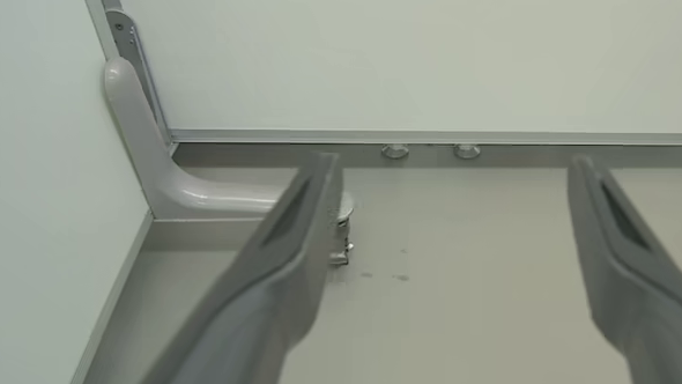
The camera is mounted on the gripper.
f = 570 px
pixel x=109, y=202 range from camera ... 55 centimetres
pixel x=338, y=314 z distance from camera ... 63 centimetres
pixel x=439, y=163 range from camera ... 79 centimetres
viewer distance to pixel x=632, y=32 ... 59 centimetres
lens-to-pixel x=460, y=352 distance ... 58 centimetres
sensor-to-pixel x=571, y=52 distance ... 62 centimetres
